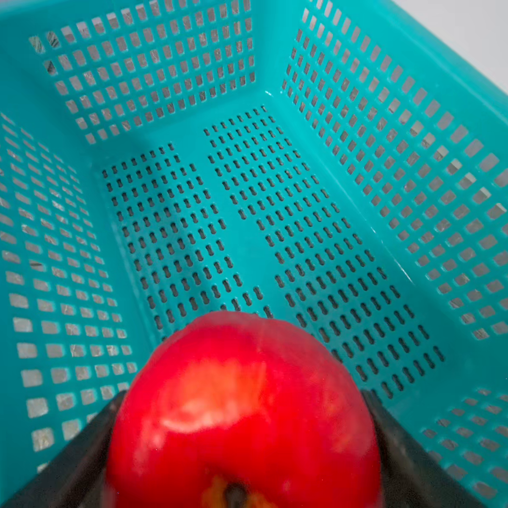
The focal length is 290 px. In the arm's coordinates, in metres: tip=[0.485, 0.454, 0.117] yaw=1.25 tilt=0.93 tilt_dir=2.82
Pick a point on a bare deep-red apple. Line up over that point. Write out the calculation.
Bare deep-red apple: at (245, 414)
Where the gripper would land: (241, 409)
Error right in the picture ≈ 0.001 m
Error up in the picture ≈ -0.001 m
Picture right, in the arm's axes = (cos(yaw), sin(yaw)) = (cos(1.25), sin(1.25)) = (0.315, 0.949)
Picture up, in the arm's axes = (-sin(yaw), cos(yaw)) = (-0.949, 0.315)
Move = error right × picture right + error up × picture up = 0.001 × (0.315, 0.949) + (-0.001) × (-0.949, 0.315) = (0.001, 0.001) m
New position = tip + move = (0.485, 0.454) + (0.001, 0.001) = (0.486, 0.455) m
Length of the move = √(0.001² + 0.001²) = 0.001 m
Lined up before moving (within 0.02 m)? 0.001 < 0.02, so yes
